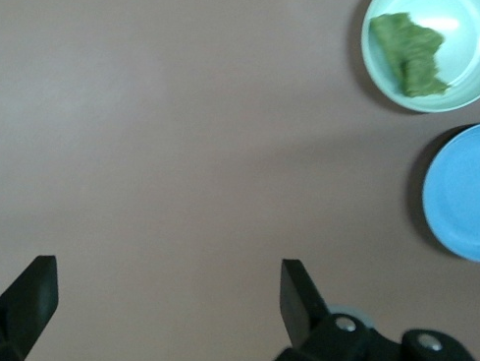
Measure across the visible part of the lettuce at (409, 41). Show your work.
True span ≈ 12.1 cm
Endpoints: (395, 13), (437, 93)
Span in pixels = sqrt((437 - 395)^2 + (93 - 13)^2) = 90 px
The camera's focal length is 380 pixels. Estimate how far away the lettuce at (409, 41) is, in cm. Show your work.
Depth = focal length * true span / span in pixels = 380 * 12.1 / 90 = 51.1 cm
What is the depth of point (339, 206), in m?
0.544
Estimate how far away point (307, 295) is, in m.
0.120
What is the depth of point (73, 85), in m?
0.538
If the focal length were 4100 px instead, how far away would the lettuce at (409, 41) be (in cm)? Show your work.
Depth = focal length * true span / span in pixels = 4100 * 12.1 / 90 = 551.2 cm
